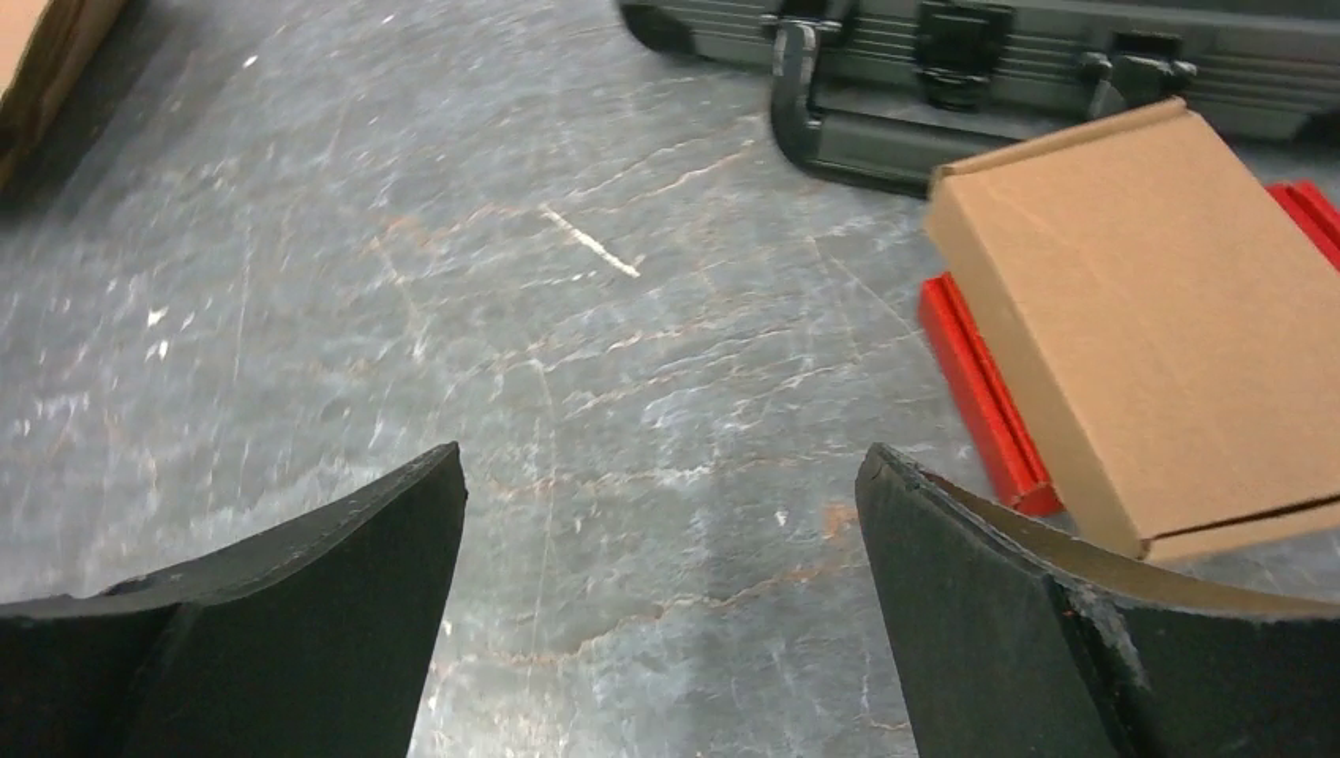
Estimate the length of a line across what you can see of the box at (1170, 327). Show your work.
Real size ≈ 13.2 cm
Opposite edges: (1072, 128), (1275, 539)
Size in the image = √((1275 - 1072)² + (539 - 128)²) = 458 px
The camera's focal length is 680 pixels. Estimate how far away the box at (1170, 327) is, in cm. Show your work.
Distance = focal length × real size / size in the image = 680 × 13.2 / 458 = 19.6 cm
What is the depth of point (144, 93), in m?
0.453
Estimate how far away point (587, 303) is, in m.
0.293
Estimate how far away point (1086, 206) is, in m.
0.206
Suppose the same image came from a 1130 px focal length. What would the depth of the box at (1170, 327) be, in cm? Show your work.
Distance = focal length × real size / size in the image = 1130 × 13.2 / 458 = 32.6 cm
